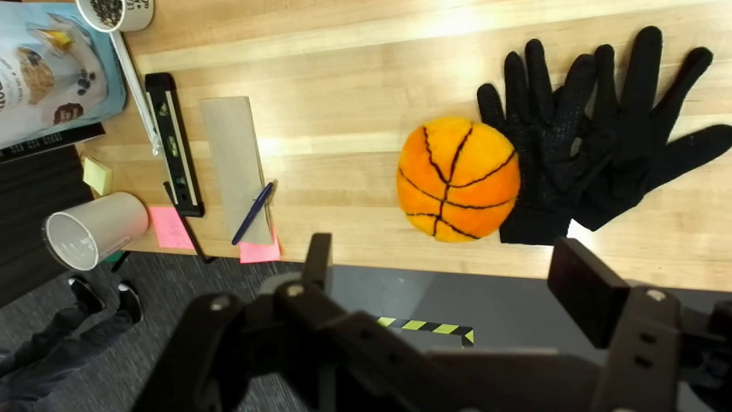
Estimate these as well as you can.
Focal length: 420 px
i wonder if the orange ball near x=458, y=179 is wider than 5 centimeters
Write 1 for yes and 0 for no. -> 1
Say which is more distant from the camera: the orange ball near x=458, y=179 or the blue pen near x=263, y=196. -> The blue pen
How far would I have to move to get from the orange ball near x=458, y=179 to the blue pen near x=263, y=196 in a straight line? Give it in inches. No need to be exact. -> 12 inches
